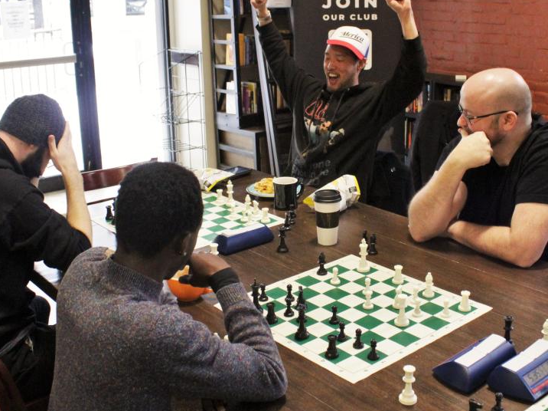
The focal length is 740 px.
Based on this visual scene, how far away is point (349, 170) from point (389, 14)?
181 centimetres

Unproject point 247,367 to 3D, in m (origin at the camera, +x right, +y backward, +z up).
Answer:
(-0.05, -1.49, -0.32)

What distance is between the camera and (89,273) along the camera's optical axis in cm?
151

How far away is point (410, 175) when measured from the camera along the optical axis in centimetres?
341

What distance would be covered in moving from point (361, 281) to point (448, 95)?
3275 mm

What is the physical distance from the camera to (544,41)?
4.73m

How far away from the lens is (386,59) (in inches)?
188

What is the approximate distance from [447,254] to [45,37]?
14.5 ft

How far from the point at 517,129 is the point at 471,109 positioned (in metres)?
0.16

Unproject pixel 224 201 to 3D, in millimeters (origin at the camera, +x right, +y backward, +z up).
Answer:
(-197, -2966, 17)

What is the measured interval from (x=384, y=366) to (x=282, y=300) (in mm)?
432

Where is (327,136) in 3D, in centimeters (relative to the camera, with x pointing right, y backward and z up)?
(25, -339, 32)

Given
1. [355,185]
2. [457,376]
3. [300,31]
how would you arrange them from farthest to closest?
[300,31] → [355,185] → [457,376]

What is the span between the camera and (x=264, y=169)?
226 inches

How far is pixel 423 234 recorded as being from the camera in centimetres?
243

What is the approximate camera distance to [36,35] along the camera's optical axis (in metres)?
5.78

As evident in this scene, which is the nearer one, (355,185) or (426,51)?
(355,185)

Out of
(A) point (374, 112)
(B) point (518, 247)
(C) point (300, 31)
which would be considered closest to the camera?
(B) point (518, 247)

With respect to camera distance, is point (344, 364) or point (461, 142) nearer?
point (344, 364)

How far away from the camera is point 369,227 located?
8.64 feet

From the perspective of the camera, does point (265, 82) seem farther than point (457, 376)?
Yes

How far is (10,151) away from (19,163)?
5 centimetres

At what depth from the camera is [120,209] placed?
4.77 feet
